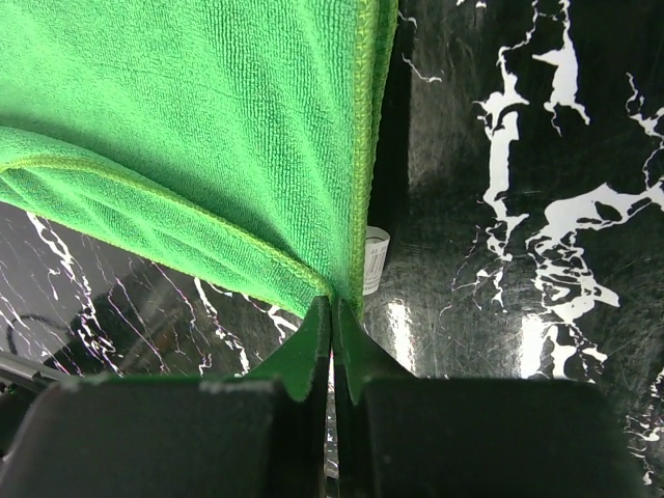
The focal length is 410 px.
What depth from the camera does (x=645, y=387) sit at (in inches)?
5.61

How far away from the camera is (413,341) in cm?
18.0

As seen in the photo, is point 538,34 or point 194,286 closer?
point 538,34

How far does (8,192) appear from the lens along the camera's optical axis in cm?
25.0

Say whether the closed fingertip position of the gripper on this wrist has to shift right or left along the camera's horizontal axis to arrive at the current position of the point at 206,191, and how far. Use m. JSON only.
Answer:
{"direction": "left", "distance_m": 0.057}

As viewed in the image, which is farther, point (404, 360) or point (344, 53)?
point (404, 360)

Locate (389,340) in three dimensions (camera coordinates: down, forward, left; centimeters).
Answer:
(4.0, 18.6, -2.4)

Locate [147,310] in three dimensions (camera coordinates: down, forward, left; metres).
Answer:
(0.039, 0.272, 0.127)

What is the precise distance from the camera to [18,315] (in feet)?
1.30

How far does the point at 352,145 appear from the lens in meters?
0.14

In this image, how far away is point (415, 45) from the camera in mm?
114

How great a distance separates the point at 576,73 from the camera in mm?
102

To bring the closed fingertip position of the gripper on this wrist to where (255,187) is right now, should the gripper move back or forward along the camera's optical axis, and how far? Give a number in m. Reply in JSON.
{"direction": "forward", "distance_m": 0.021}

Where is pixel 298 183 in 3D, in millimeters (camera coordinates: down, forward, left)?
(-27, 158, 15)

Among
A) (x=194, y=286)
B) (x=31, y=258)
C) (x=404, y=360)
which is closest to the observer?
(x=404, y=360)

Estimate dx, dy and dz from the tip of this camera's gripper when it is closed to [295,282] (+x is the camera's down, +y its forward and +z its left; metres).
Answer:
(-0.007, 0.030, 0.016)

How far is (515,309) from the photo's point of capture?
0.15 m

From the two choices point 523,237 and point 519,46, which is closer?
point 519,46

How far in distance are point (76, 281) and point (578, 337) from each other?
31.6 centimetres

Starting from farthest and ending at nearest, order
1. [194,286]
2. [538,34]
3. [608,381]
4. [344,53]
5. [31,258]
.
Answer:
[31,258] → [194,286] → [608,381] → [344,53] → [538,34]

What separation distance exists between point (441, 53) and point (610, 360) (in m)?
0.12

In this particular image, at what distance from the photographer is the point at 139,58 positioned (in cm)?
16.6

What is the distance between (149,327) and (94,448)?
280 millimetres

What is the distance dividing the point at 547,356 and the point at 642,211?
0.07 metres

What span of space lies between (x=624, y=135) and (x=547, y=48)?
0.03 meters

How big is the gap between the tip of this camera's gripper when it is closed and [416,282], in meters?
0.04

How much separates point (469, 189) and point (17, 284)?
1.293ft
